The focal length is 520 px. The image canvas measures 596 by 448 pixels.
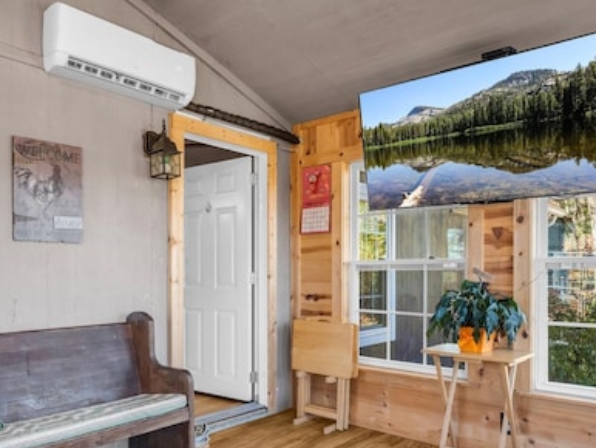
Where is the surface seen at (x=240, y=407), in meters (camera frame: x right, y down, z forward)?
(-0.46, 1.45, 4.00)

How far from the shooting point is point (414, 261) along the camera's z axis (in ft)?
12.7

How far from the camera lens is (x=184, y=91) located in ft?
11.0

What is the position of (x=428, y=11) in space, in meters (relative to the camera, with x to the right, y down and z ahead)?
(0.73, -1.20, 3.19)

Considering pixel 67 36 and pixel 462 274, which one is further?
pixel 462 274

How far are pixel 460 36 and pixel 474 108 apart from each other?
1.52ft

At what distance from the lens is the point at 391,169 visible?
141 inches

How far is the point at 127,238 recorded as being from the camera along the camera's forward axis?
10.5 ft

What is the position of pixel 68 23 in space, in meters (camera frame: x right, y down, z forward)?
(-1.24, -1.07, 2.78)

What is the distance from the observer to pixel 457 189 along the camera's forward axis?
3.33 m

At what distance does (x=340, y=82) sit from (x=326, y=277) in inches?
58.2

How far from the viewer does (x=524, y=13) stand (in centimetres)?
307

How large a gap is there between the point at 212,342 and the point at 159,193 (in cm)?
163

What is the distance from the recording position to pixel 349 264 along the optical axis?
4163 mm

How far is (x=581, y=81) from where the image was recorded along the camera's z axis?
9.32 ft

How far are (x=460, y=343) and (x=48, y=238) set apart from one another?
2.44 m

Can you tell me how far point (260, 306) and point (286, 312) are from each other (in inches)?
11.6

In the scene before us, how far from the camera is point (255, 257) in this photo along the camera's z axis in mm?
4244

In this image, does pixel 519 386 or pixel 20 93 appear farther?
pixel 519 386

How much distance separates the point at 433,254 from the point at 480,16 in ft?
4.97
